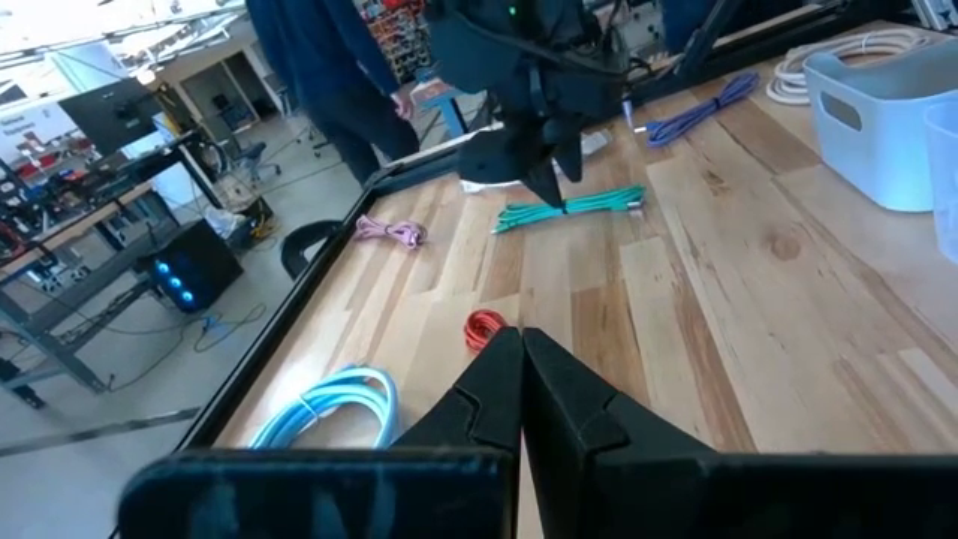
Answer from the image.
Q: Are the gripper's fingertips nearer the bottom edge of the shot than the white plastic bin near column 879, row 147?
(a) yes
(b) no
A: a
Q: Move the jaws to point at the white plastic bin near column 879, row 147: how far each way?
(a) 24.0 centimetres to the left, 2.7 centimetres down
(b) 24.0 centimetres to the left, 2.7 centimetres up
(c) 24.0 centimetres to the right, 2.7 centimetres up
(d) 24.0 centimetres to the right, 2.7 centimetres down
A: c
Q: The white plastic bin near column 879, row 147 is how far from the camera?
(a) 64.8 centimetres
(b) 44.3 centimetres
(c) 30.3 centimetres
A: c
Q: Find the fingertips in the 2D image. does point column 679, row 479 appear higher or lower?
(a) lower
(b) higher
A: a
